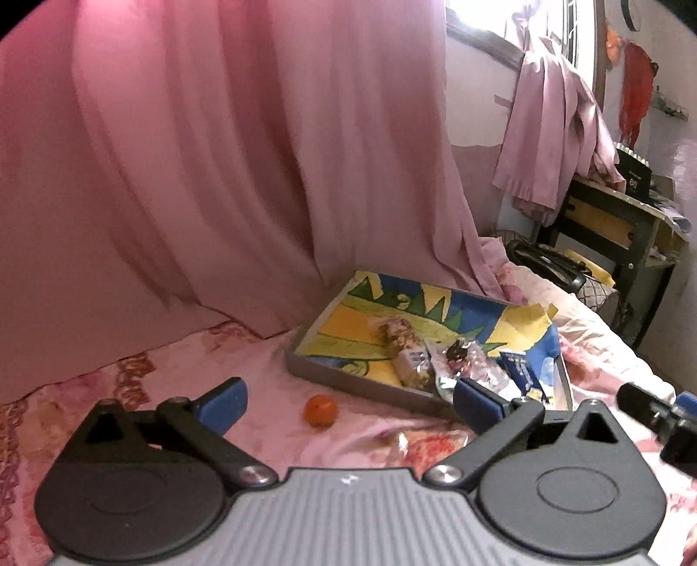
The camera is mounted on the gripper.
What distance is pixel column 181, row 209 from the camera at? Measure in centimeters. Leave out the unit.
36.9
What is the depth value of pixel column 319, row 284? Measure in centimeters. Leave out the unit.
55.4
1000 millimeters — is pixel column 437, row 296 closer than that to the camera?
yes
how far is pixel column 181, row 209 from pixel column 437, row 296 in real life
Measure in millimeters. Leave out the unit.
414
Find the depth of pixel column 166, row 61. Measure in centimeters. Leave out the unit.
26.3
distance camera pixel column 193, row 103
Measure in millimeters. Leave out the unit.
322
